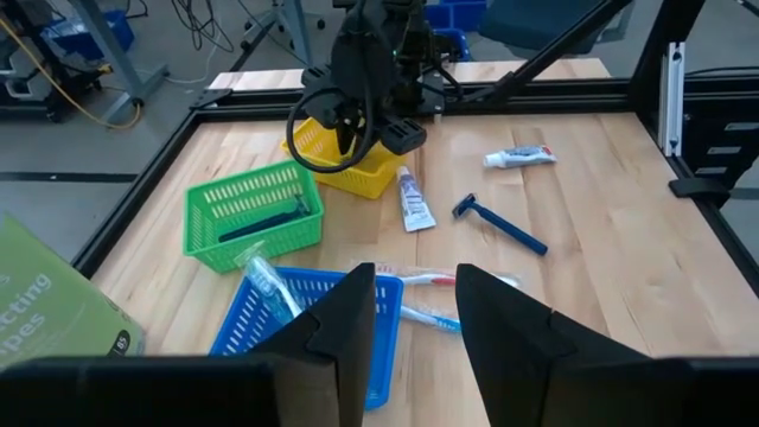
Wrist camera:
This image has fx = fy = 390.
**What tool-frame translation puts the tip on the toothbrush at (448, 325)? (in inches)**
I'd say 2.1 inches right, 6.7 inches down and 8.5 inches forward.

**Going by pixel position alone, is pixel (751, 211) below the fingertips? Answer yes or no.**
No.

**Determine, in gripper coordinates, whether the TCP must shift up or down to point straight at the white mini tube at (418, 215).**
To aim directly at the white mini tube at (418, 215), the end effector must shift, in its own frame, down.

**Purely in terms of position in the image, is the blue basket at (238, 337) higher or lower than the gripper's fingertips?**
The blue basket at (238, 337) is lower in the image.

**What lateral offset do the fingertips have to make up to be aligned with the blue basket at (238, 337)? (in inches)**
From here, 5.6 inches left.

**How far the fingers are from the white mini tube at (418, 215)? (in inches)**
14.3 inches, roughly.

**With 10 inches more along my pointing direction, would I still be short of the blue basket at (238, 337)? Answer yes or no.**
No

